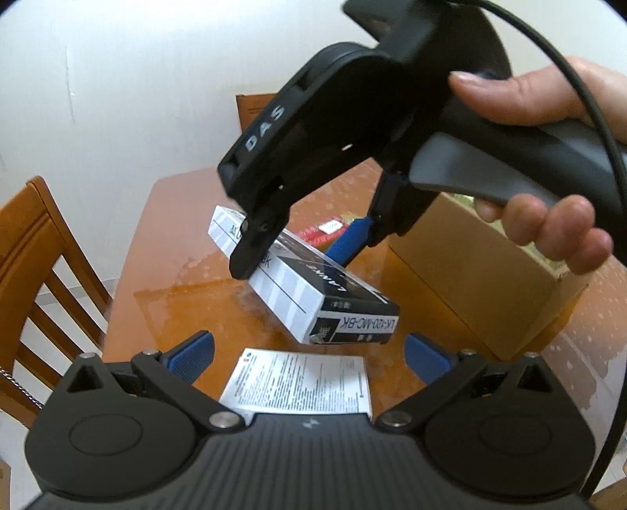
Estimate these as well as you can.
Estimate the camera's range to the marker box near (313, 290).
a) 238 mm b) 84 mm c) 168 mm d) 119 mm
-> d
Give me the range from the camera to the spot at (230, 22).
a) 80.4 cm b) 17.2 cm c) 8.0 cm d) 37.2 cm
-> a
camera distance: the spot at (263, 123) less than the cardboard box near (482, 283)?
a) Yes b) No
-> a
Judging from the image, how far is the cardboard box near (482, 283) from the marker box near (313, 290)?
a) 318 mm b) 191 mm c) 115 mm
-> b
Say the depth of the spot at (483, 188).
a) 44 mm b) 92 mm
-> b
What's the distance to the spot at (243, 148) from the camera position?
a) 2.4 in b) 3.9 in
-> b
